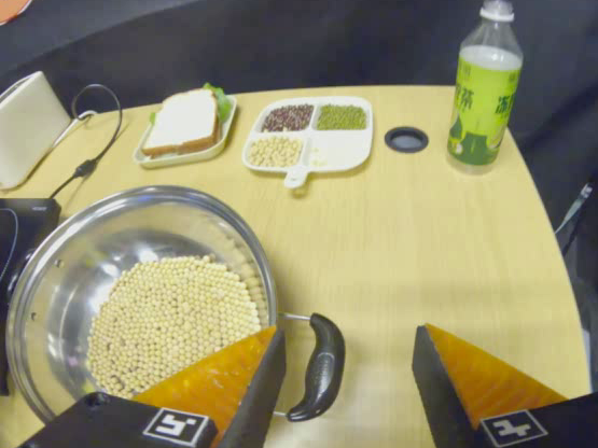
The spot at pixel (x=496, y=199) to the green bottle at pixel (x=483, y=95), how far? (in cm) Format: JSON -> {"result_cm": 12.6}
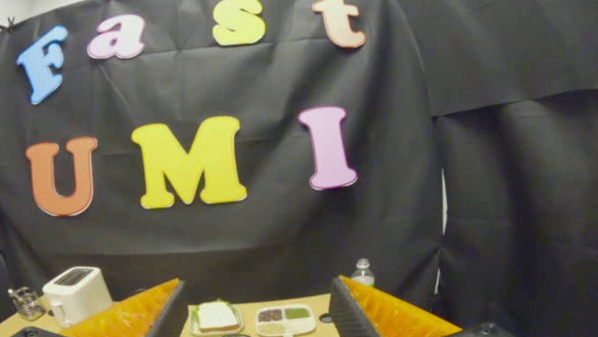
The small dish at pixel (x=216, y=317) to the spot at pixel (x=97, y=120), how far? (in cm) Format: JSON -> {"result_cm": 81.6}
